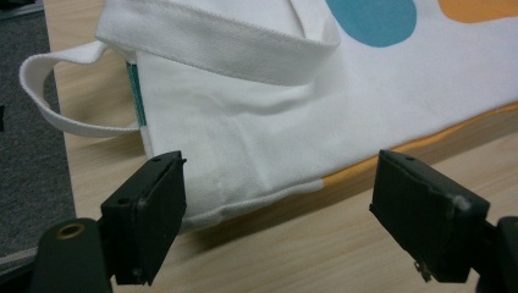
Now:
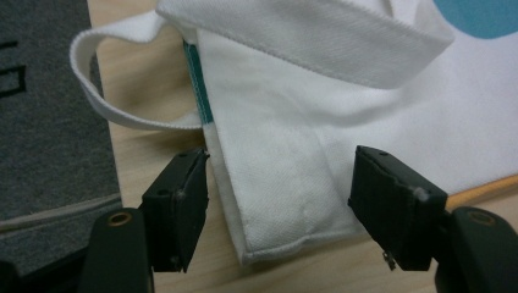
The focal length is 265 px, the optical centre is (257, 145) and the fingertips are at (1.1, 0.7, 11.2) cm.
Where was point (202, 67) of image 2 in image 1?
[139, 81]
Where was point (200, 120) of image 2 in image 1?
[138, 123]
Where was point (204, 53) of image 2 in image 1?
[142, 69]
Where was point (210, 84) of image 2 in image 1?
[145, 93]
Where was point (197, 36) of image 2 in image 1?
[136, 56]
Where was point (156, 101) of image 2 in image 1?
[107, 114]
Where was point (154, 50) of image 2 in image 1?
[106, 73]
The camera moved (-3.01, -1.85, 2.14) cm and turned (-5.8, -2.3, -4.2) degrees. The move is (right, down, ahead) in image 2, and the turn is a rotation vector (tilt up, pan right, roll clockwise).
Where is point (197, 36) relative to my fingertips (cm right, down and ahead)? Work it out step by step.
In image 1: (136, 56)
Lens distortion: small
Corrected for the turn = (136, 56) rotated by (5.8, 2.3, 4.2) degrees = (152, 18)
Parallax in x = 152 - 197 = -45 px
Pixels from centre = 152 - 257 = -105 px
Depth = (focal length · move right - pixels from centre · move ahead) / parallax = (265 · (-3.01) - (-105) · 2.14) / (-45) = (-797.65 - (-224.7)) / (-45) = -572.95 / (-45) = 12.7 cm
Right of the camera = (x - centre x) · depth / focal length = (197 - 257) · 12.7 / 265 = -2.9 cm
Down from the camera = (y - centre y) · depth / focal length = (36 - 145) · 12.7 / 265 = -5.2 cm
Offset = (right, down, depth) - fingertips = (-2.9, -5.2, 12.7) - (1.1, 0.7, 11.2) = (-4.0, -5.9, 1.5) cm
Would closing now pinch that exact spot? no
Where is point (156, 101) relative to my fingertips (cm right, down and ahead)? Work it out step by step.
In image 1: (107, 114)
Lens distortion: small
Corrected for the turn = (107, 114) rotated by (5.8, 2.3, 4.2) degrees = (122, 77)
Parallax in x = 122 - 156 = -34 px
Pixels from centre = 122 - 257 = -135 px
Depth = (focal length · move right - pixels from centre · move ahead) / parallax = (265 · (-3.01) - (-135) · 2.14) / (-34) = (-797.65 - (-288.9)) / (-34) = -508.75 / (-34) = 15.0 cm
Right of the camera = (x - centre x) · depth / focal length = (156 - 257) · 15.0 / 265 = -5.7 cm
Down from the camera = (y - centre y) · depth / focal length = (101 - 145) · 15.0 / 265 = -2.5 cm
Offset = (right, down, depth) - fingertips = (-5.7, -2.5, 15.0) - (1.1, 0.7, 11.2) = (-6.8, -3.2, 3.8) cm
Would closing now pinch that exact spot? no
